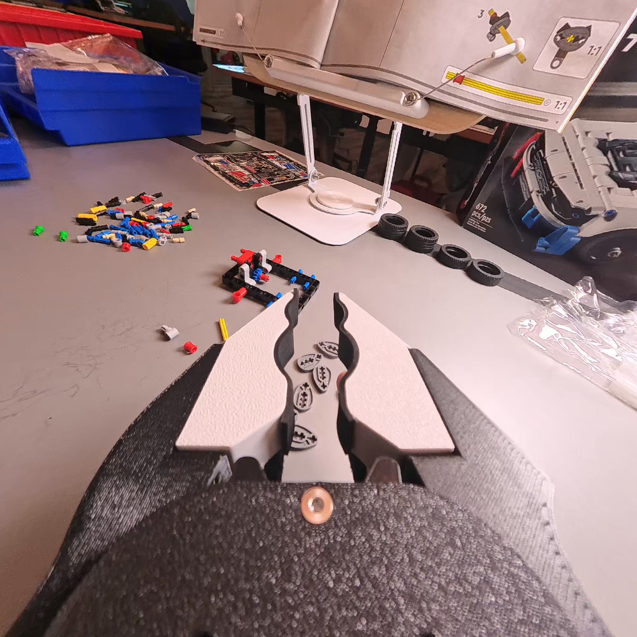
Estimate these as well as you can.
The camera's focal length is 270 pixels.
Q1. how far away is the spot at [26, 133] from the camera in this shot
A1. 47.6 cm.

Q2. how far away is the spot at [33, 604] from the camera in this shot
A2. 4.2 cm.

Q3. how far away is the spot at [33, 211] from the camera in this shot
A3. 32.0 cm.

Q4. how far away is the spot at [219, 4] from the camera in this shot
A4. 36.2 cm.

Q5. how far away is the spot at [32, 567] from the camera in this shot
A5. 12.5 cm.

